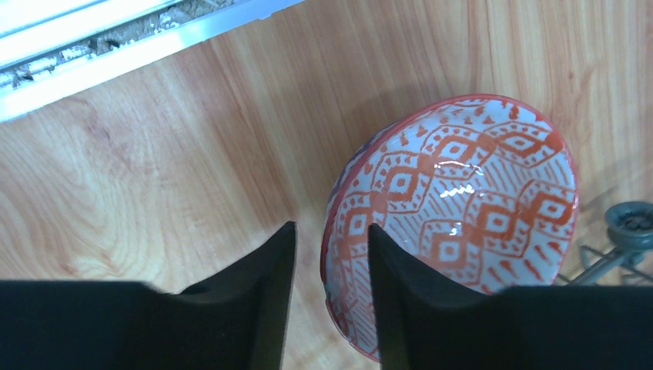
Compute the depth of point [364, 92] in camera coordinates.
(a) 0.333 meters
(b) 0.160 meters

(b) 0.160 meters

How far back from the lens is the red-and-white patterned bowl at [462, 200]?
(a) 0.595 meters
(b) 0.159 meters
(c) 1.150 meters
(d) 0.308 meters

(b) 0.159 meters

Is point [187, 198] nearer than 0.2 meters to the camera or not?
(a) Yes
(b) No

(a) Yes

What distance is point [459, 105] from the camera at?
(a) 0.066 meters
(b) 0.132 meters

(b) 0.132 meters

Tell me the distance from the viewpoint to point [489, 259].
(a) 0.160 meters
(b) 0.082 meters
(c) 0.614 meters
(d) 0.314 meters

(a) 0.160 meters

